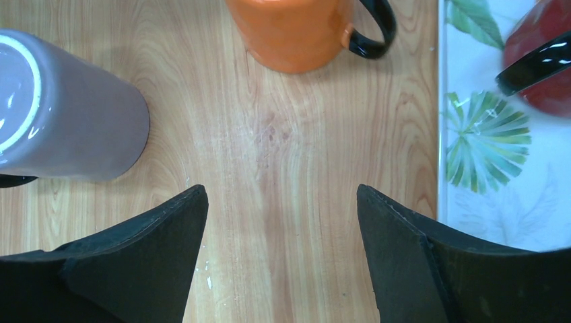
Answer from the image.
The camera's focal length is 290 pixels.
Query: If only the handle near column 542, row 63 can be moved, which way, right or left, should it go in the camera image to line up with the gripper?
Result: Left
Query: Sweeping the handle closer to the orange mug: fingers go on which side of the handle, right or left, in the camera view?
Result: Right
